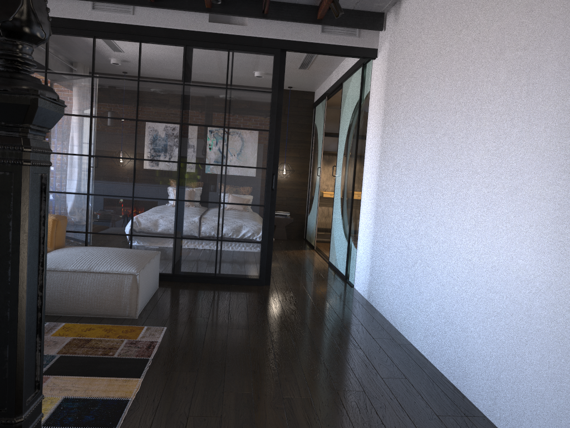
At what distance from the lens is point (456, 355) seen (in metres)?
2.82

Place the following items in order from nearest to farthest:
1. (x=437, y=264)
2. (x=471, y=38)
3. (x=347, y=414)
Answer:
(x=347, y=414)
(x=471, y=38)
(x=437, y=264)

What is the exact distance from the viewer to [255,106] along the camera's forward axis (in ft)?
16.0

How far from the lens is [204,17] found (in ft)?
15.5

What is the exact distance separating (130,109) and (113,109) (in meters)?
0.16

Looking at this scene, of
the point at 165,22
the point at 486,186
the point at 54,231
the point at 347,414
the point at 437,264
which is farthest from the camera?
the point at 165,22

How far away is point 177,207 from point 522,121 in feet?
11.1

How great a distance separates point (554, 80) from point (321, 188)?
7.18 metres

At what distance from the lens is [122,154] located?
189 inches

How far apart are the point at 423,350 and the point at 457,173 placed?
1213mm

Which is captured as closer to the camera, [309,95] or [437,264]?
[437,264]

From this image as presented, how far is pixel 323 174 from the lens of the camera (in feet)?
30.3

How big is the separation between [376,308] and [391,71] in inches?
83.7

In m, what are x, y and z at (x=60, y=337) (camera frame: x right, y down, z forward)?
(-1.41, 0.76, 3.10)

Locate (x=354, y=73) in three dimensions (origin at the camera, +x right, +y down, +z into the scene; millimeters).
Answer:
(825, -1691, 5829)

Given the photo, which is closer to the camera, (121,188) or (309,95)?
(121,188)

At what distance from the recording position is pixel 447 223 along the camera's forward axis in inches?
120

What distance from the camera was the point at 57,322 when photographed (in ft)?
11.3

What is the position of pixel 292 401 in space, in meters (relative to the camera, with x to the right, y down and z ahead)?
(0.04, 0.92, 2.47)

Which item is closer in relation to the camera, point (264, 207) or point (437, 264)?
point (437, 264)

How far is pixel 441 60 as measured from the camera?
3.30 metres

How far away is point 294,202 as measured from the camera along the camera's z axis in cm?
924

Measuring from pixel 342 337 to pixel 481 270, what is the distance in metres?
1.27
